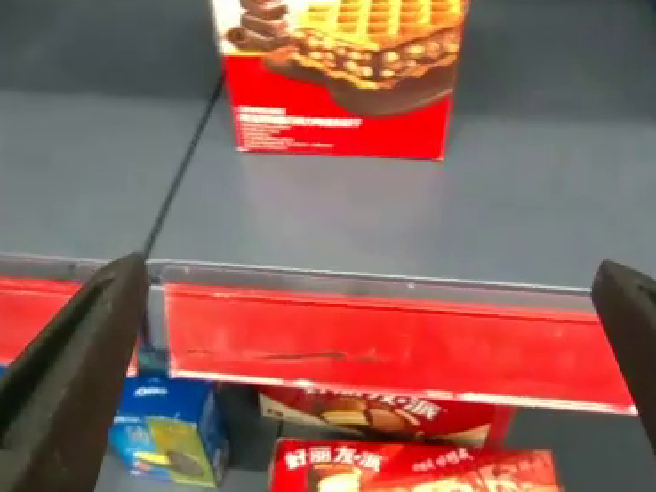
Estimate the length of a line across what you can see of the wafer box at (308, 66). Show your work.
Real size ≈ 10.6 cm
Edges: (223, 66), (457, 66)
Size in pixels = 457 - 223 = 234 px
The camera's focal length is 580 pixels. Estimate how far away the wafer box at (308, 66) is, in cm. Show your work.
Depth = focal length · real size / size in pixels = 580 · 10.6 / 234 = 26.3 cm
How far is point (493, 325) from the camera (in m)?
0.238
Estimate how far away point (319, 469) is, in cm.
49.8
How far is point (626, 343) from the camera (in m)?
0.110
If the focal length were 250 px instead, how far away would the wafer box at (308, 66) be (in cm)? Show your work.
Depth = focal length · real size / size in pixels = 250 · 10.6 / 234 = 11.3 cm
